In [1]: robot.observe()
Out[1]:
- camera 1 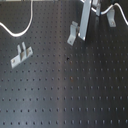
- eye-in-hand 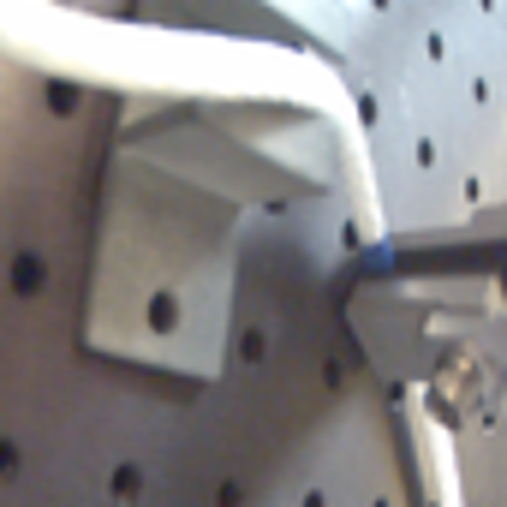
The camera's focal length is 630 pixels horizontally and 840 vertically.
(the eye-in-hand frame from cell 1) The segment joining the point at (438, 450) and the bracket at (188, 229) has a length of nine centimetres.
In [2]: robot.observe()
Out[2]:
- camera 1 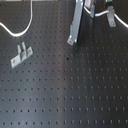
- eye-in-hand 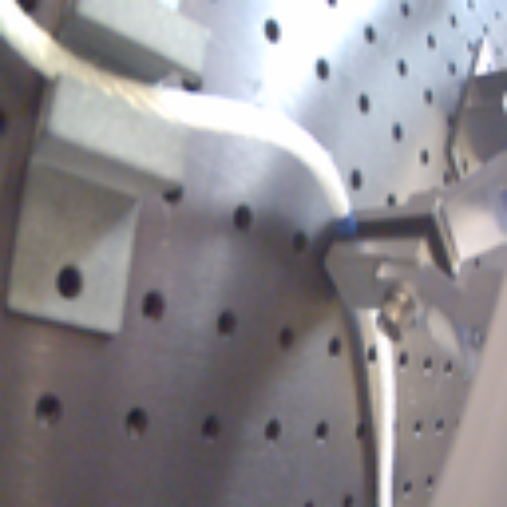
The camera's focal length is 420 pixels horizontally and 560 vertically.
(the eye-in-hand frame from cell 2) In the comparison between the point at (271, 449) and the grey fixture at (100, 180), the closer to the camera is the grey fixture at (100, 180).
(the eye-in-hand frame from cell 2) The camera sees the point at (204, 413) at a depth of twelve centimetres.
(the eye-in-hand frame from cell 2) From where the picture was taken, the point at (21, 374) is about nine centimetres away.
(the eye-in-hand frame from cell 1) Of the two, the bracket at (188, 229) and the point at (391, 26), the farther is the point at (391, 26).
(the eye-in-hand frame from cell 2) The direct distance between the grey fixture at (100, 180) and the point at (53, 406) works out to five centimetres.
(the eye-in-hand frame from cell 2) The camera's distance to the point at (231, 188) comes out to twelve centimetres.
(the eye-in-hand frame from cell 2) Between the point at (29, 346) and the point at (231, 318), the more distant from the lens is the point at (231, 318).
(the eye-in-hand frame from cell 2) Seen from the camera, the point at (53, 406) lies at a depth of ten centimetres.
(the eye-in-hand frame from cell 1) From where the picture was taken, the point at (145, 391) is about twelve centimetres away.
